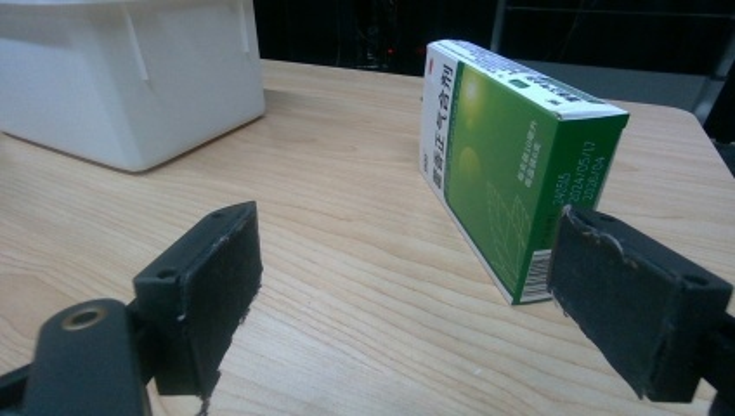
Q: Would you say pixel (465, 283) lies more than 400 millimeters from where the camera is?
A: no
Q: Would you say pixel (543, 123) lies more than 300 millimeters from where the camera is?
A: no
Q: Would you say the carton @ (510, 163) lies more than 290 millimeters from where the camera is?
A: no
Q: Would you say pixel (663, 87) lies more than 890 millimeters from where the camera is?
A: yes
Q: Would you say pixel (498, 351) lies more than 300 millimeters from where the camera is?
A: no
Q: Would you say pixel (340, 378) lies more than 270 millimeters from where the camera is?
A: no
